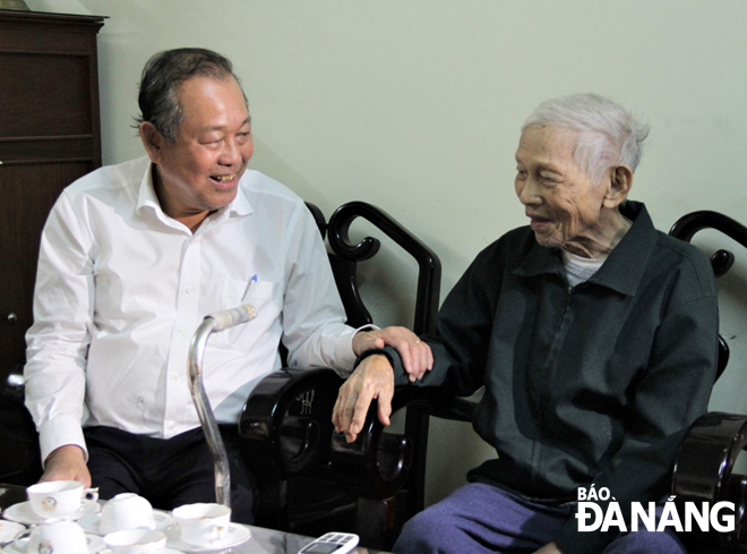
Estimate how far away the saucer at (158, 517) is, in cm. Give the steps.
Opposite edges: (81, 525), (172, 518)
Physical span ≈ 14.6 cm
Span in the image = √((172 − 81)² + (525 − 518)²) = 91 px
Focal length ≈ 820 px
Distance = focal length × physical span / span in the image = 820 × 14.6 / 91 = 131.6 cm
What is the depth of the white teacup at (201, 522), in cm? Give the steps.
Opposite edges: (172, 514), (230, 514)
Physical span ≈ 8.5 cm
Span in the image = 230 − 172 = 58 px
Distance = focal length × physical span / span in the image = 820 × 8.5 / 58 = 120.2 cm
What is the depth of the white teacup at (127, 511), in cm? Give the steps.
Opposite edges: (101, 513), (153, 513)
Physical span ≈ 7.8 cm
Span in the image = 153 − 101 = 52 px
Distance = focal length × physical span / span in the image = 820 × 7.8 / 52 = 123.0 cm
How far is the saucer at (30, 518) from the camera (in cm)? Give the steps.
Opposite edges: (3, 510), (97, 512)
Physical span ≈ 15.0 cm
Span in the image = √((97 − 3)² + (512 − 510)²) = 94 px
Distance = focal length × physical span / span in the image = 820 × 15.0 / 94 = 130.9 cm
